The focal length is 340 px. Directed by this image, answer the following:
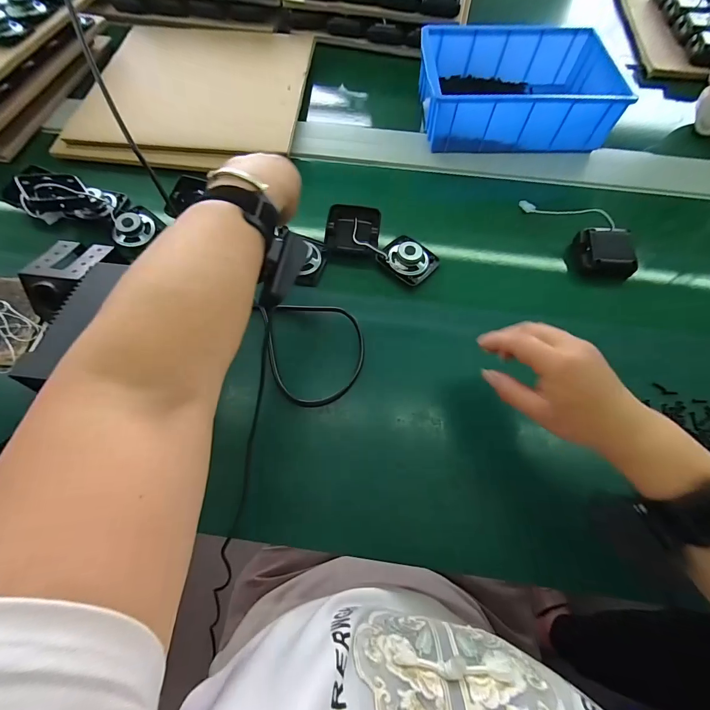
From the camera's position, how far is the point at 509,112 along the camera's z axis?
1.643ft

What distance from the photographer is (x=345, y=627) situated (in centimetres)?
22.6

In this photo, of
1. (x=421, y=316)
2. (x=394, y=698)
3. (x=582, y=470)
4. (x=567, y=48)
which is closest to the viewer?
(x=394, y=698)

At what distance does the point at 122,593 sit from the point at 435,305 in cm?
45.3

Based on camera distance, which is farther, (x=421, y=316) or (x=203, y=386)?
(x=421, y=316)

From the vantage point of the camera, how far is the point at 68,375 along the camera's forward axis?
166mm

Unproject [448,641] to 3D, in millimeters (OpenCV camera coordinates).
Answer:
(68, 208, 248)

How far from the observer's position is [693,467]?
23.2 centimetres

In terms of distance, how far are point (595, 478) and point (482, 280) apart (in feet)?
0.883

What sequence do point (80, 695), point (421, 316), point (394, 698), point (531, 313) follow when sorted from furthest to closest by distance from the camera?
point (421, 316), point (531, 313), point (394, 698), point (80, 695)

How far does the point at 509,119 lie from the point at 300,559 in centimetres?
71.3

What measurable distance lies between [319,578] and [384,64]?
1.087m

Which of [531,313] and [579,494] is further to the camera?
[531,313]

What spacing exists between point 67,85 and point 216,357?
73.5 centimetres

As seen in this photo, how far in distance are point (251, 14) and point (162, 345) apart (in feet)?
2.630

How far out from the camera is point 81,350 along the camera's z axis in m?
0.172

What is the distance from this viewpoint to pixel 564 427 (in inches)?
10.28

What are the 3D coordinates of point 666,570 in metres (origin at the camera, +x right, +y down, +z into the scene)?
(0.259, 0.179, 0.284)

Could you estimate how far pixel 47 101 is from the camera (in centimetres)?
58.0

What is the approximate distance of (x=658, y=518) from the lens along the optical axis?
243 mm

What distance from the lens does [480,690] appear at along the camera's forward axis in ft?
0.706

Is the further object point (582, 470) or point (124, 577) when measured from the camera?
point (582, 470)

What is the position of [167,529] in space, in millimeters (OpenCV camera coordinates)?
(-99, 92, 181)
